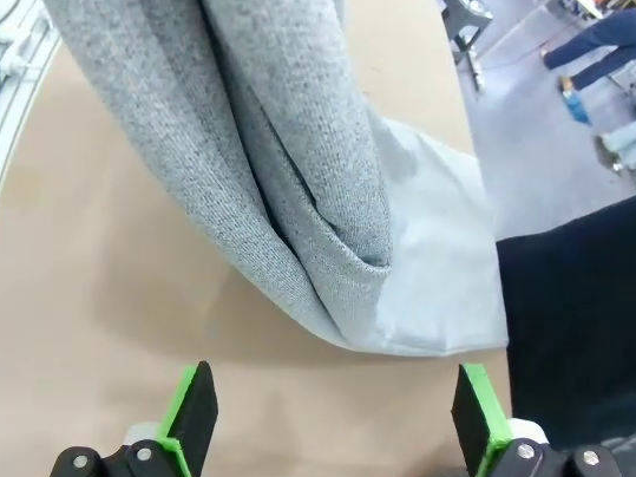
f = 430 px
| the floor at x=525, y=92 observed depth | 2.43 metres |
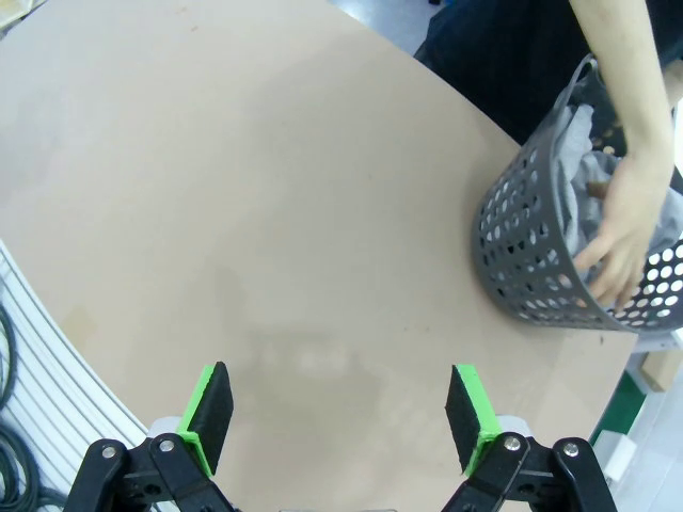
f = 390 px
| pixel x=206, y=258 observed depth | 0.40 metres |
